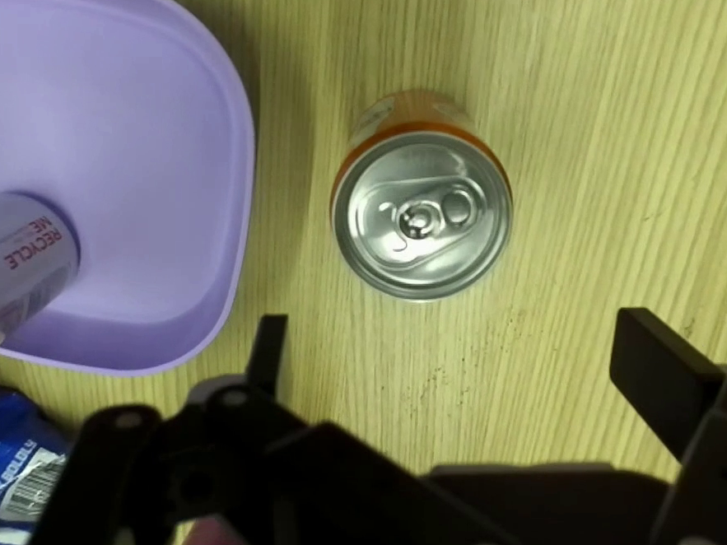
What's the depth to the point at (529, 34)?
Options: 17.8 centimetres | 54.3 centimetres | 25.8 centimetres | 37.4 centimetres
25.8 centimetres
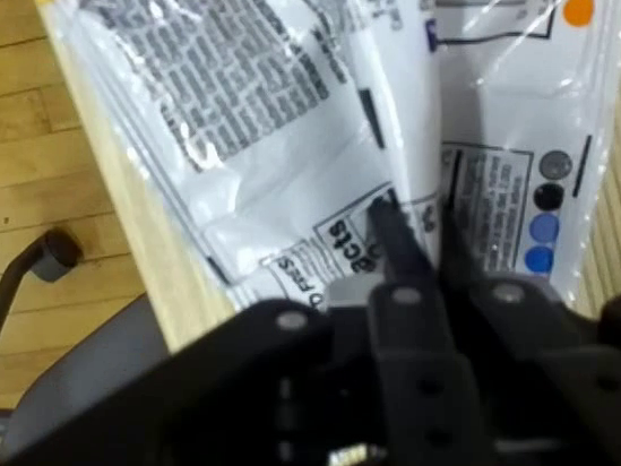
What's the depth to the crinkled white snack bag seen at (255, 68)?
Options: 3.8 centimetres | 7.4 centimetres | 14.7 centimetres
14.7 centimetres
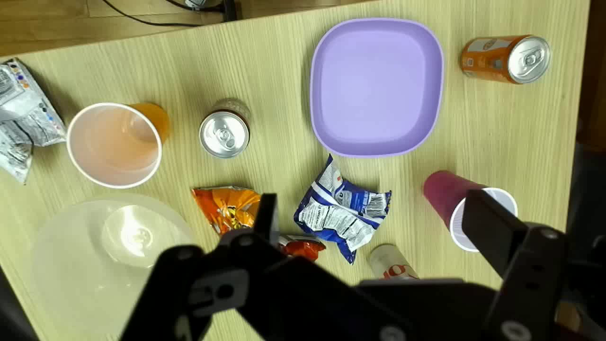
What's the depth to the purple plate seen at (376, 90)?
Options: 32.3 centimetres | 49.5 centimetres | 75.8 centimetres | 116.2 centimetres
49.5 centimetres
